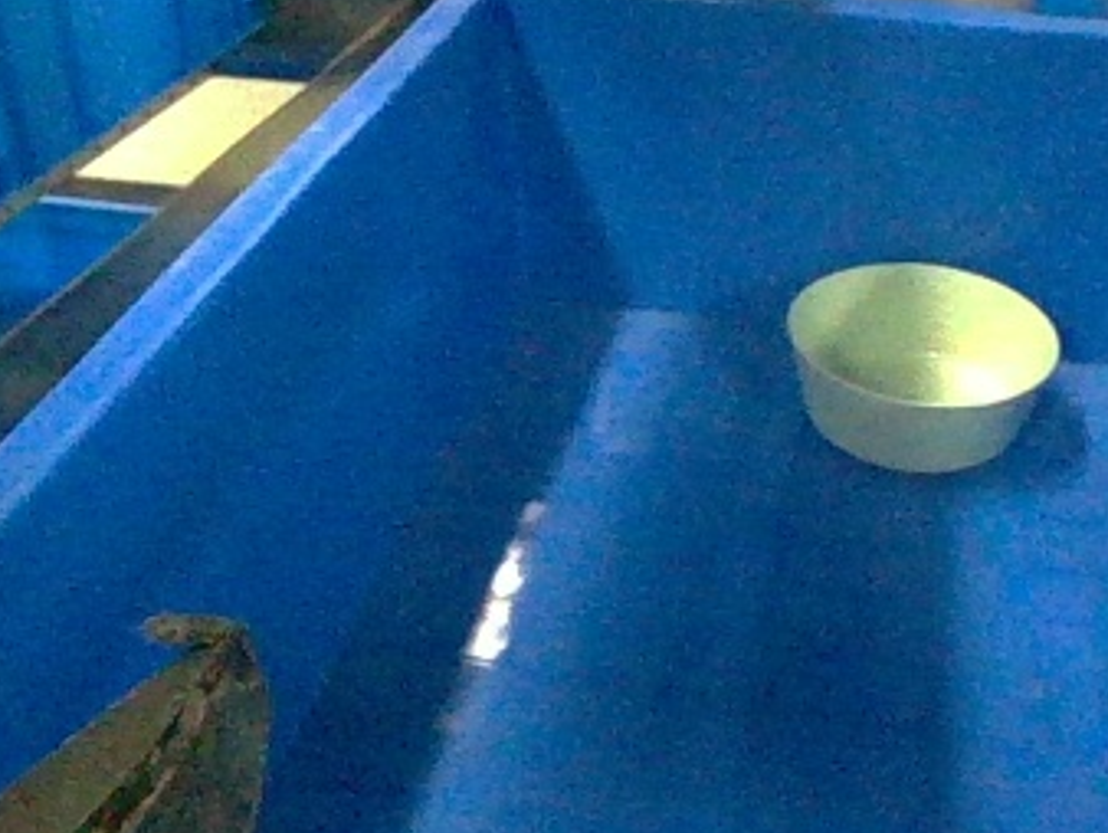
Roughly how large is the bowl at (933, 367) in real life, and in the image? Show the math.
Actual span: about 11.5 cm
Endpoints: (798, 367), (1053, 367)
Apparent span = 1053 - 798 = 255 px
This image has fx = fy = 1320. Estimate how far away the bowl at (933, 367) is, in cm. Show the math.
Depth = focal length * actual span / apparent span = 1320 * 11.5 / 255 = 59.5 cm
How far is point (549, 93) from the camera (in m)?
0.63
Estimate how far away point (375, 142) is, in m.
0.47
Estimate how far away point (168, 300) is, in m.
0.35
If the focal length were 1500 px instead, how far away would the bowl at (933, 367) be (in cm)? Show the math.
Depth = focal length * actual span / apparent span = 1500 * 11.5 / 255 = 67.6 cm
